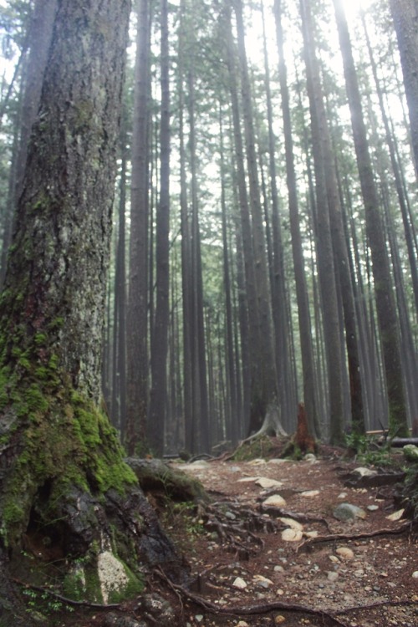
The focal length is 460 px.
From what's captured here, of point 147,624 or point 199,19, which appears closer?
point 147,624

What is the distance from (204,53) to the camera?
559 inches

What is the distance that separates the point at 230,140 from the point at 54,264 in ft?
58.6

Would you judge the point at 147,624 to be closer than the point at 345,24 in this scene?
Yes

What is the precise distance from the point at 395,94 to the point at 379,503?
2087 centimetres

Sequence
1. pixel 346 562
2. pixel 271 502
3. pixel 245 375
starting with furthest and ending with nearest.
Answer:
pixel 245 375 > pixel 271 502 > pixel 346 562

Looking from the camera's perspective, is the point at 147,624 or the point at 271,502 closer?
the point at 147,624

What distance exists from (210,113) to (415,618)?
18655mm

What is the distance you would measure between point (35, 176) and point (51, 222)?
0.35 m

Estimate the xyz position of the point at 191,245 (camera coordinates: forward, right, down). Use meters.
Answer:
(17.70, -0.66, -2.64)

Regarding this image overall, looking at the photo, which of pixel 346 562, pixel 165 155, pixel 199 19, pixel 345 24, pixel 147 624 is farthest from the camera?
pixel 199 19

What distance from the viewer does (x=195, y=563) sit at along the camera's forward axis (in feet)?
10.2

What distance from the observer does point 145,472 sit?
4.00m

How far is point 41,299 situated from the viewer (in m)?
2.64

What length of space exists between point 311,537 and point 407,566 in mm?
846

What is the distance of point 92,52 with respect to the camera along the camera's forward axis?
317 centimetres

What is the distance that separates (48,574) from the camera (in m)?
2.08

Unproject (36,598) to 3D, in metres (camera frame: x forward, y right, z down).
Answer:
(1.94, -0.73, 1.21)

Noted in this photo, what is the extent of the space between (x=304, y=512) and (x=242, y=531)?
3.32ft

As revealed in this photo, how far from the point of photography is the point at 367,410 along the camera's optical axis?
22.8 m

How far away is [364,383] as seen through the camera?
21547 millimetres

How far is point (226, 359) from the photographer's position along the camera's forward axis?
23.6 m

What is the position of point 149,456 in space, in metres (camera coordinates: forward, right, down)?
(7.77, -1.02, 2.44)
